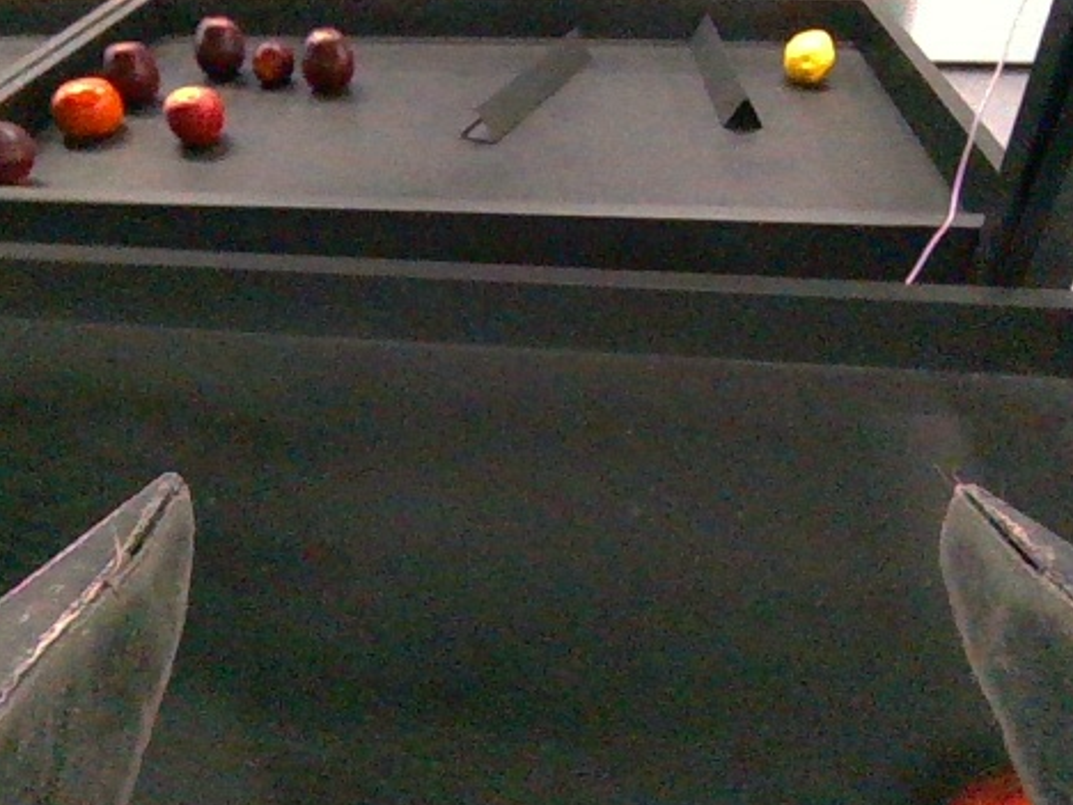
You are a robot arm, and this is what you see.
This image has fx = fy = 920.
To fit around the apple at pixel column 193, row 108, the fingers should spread 7.0 centimeters.
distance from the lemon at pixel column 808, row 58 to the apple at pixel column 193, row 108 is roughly 81.8 centimeters
